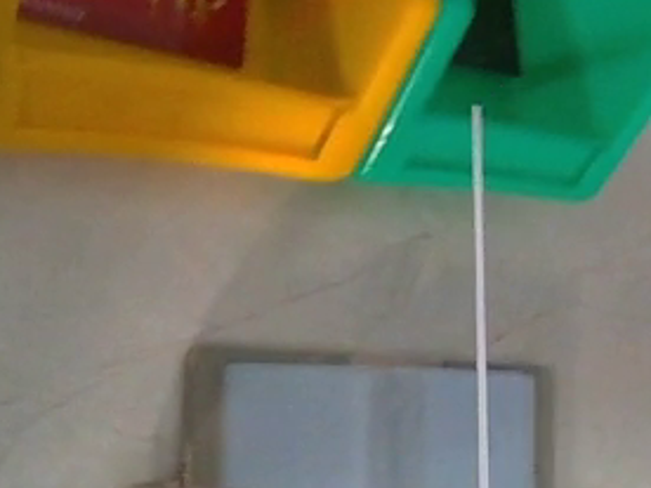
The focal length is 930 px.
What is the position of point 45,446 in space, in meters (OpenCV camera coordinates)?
(-0.077, 0.057, 0.270)

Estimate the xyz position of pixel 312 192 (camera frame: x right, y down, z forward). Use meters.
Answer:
(-0.004, -0.018, 0.333)

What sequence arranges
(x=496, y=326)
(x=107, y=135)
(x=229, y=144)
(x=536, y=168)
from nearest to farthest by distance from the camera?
1. (x=107, y=135)
2. (x=229, y=144)
3. (x=536, y=168)
4. (x=496, y=326)

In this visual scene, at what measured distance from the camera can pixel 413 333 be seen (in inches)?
13.72

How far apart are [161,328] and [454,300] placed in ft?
0.395

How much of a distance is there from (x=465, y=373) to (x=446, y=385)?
11mm

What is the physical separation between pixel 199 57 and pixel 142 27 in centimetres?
2.0

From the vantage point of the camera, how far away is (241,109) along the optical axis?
0.272 metres

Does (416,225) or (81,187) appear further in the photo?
(416,225)

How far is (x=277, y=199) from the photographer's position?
12.76 inches

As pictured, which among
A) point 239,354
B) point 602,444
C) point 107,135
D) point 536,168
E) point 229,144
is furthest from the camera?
point 602,444

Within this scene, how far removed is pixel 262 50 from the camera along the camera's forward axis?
0.322 metres

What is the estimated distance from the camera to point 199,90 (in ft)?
0.856

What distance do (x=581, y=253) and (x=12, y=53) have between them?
26.3 cm

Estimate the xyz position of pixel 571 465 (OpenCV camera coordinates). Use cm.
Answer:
(10.6, 9.6, 38.7)

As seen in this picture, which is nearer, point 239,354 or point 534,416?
point 239,354

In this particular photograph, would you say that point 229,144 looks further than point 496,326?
No

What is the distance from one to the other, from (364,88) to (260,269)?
0.073 m

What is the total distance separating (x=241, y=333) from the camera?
30.9 centimetres

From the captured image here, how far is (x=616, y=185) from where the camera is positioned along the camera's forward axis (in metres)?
0.431

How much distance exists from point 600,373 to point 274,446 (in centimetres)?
17.4

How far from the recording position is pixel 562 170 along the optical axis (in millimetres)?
356

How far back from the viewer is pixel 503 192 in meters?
0.352
